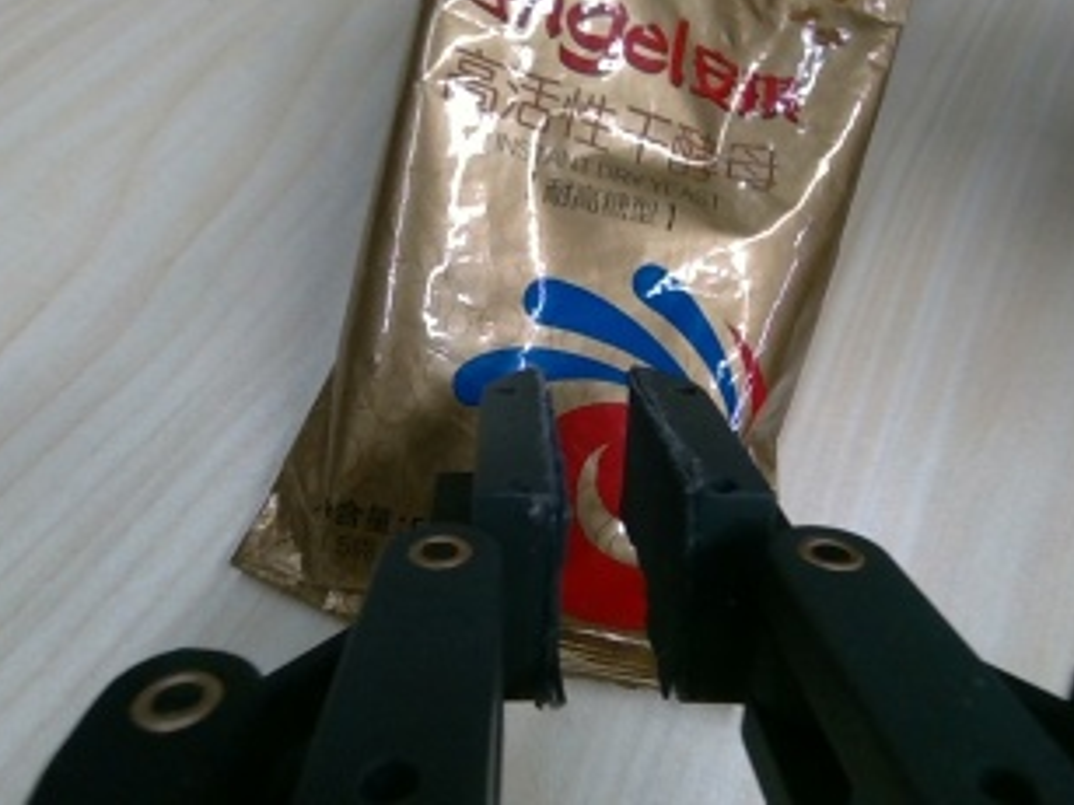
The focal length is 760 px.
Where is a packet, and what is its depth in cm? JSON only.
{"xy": [620, 194], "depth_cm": 11.5}
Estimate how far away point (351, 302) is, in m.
0.122
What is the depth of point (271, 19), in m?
0.184
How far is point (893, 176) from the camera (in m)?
0.196
